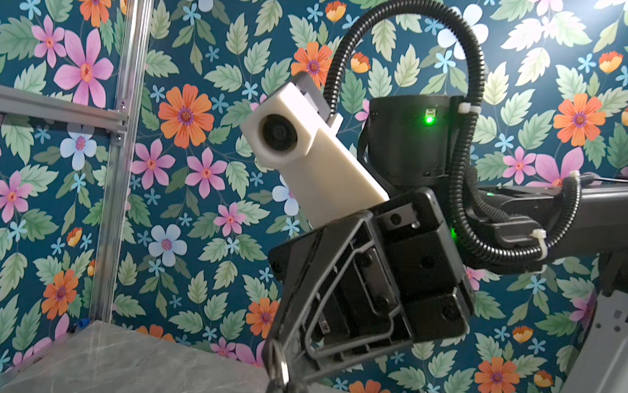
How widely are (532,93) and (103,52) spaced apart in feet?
2.61

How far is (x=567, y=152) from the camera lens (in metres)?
0.66

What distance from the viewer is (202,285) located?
2.318 ft

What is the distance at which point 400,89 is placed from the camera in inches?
25.82

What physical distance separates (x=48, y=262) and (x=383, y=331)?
631mm

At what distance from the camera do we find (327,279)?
15.1cm

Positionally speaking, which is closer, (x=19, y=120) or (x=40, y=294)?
(x=19, y=120)

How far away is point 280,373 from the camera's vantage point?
0.364 feet

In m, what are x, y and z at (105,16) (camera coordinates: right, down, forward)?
(-0.375, -0.301, 0.574)

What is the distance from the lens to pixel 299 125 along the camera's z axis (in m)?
0.17

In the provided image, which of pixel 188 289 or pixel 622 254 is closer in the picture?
pixel 622 254

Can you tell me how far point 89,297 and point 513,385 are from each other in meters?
0.92

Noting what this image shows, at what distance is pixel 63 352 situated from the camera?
21.21 inches

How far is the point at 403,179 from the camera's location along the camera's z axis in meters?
0.24

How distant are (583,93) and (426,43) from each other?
0.30 meters

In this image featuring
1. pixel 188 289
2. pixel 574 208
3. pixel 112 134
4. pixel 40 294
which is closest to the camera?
pixel 574 208

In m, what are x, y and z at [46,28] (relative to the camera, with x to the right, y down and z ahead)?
(-0.392, -0.229, 0.461)

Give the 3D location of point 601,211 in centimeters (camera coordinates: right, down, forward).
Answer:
(22.7, 1.2, 28.1)

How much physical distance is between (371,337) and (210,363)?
0.57m

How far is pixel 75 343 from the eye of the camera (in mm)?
568

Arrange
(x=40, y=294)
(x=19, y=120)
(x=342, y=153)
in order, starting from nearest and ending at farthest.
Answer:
1. (x=342, y=153)
2. (x=19, y=120)
3. (x=40, y=294)

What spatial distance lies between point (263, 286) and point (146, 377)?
0.27 meters
